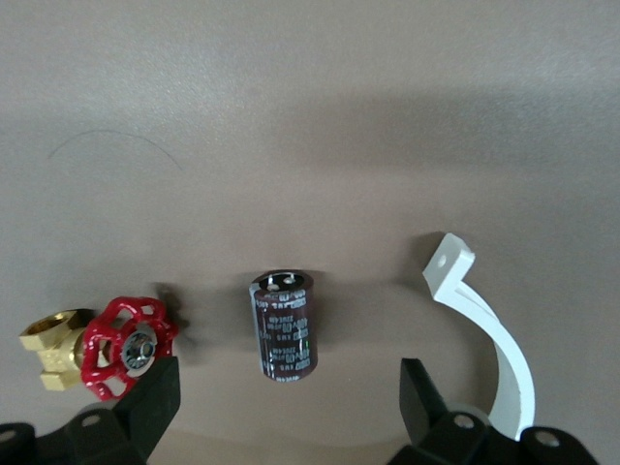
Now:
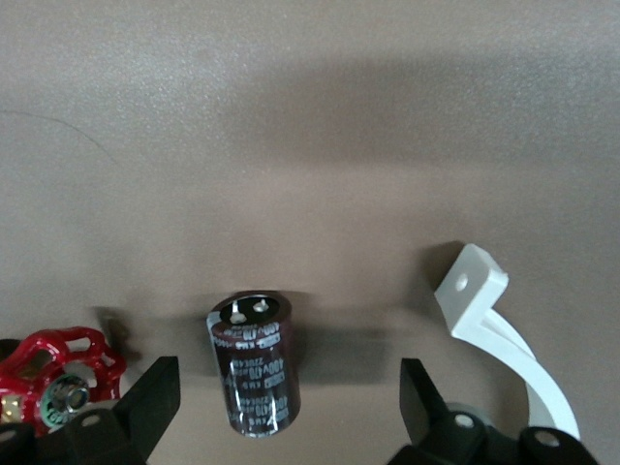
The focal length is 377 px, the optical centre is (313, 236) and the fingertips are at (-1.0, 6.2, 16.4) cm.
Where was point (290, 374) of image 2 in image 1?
[311, 333]
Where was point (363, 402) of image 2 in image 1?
[366, 359]
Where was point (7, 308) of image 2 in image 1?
[85, 283]
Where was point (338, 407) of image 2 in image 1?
[346, 364]
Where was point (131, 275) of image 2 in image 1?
[186, 257]
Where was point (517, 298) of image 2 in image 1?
[486, 277]
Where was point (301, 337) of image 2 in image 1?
[319, 306]
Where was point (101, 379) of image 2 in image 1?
[160, 338]
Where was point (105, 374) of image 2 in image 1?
[164, 334]
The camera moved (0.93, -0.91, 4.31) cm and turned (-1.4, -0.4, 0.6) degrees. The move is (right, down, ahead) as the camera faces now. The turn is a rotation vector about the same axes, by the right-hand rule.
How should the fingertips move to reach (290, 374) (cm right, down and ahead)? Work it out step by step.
Match in image 1: (311, 333)
Lens distortion: small
With the camera's turn undone = (311, 333) rotated by (1.4, 0.4, -0.6) degrees = (315, 323)
Shift in y = 323 - 374 = -51 px
Pixels from centre = 323 - 236 = 87 px
Depth = (focal length · move down - pixels from centre · move ahead) / shift = (377 · (-0.91) - 87 · 4.31) / (-51) = (-343.07 - 374.97) / (-51) = -718.04 / (-51) = 14.1 cm
Right of the camera = (x - centre x) · depth / focal length = (290 - 313) · 14.1 / 377 = -0.9 cm
Down from the camera = (y - centre y) · depth / focal length = (374 - 236) · 14.1 / 377 = 5.2 cm
Offset = (right, down, depth) - fingertips = (-0.9, 5.2, 14.1) - (-1.0, 6.2, 16.4) = (0.1, -1.0, -2.3) cm
Between the fingers? maybe
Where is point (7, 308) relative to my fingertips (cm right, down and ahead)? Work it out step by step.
Match in image 1: (85, 283)
Lens distortion: small
With the camera's turn undone = (85, 283) rotated by (1.4, 0.4, -0.6) degrees = (90, 276)
Shift in x = 90 - 7 = 83 px
Pixels from centre = 90 - 313 = -223 px
Depth = (focal length · move right - pixels from centre · move ahead) / shift = (377 · 0.93 - (-223) · 4.31) / 83 = (350.61 - (-961.13)) / 83 = 1311.74 / 83 = 15.8 cm
Right of the camera ≈ -13.0 cm
Down from the camera ≈ 3.1 cm
Offset = (right, down, depth) - fingertips = (-13.0, 3.1, 15.8) - (-1.0, 6.2, 16.4) = (-12.0, -3.1, -0.6) cm
Between the fingers? no
